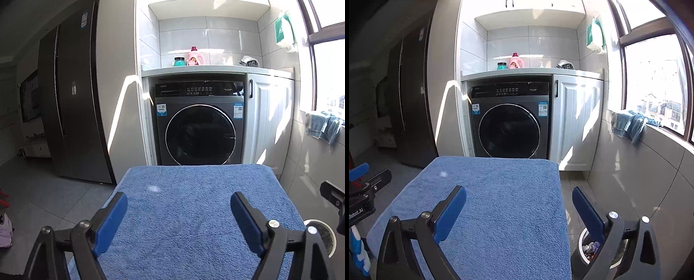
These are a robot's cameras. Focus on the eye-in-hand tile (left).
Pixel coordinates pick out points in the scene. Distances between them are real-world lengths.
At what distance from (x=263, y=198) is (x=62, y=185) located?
186.2cm

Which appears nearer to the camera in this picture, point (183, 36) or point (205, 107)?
point (205, 107)

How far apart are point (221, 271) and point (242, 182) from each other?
13.03 inches

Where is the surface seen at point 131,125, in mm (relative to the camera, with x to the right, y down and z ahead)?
(-281, -103, 997)

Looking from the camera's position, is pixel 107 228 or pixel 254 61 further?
pixel 254 61

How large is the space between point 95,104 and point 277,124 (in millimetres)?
1374

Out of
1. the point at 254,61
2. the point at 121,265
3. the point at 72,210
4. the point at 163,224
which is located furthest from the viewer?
the point at 254,61

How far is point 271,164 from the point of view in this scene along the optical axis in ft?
3.34

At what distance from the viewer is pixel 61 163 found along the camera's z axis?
1.36 m

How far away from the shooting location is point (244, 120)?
948 mm

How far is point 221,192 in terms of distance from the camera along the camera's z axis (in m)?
0.43

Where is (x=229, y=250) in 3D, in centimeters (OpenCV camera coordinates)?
(12.0, 23.3, 23.9)

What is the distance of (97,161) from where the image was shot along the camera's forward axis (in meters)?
1.22

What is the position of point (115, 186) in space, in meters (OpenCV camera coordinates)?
(-0.552, 0.429, 1.310)

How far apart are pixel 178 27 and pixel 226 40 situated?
0.54 meters

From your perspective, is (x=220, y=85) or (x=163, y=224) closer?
(x=163, y=224)

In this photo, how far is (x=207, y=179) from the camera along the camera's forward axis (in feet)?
1.66

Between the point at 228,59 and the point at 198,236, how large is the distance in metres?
1.60

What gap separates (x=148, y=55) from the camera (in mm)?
1088

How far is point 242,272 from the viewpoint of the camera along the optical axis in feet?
0.58

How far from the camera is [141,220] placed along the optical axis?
1.152ft

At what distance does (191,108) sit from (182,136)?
199mm

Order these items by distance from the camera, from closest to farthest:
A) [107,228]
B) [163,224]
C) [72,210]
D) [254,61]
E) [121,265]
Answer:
[107,228]
[121,265]
[163,224]
[72,210]
[254,61]
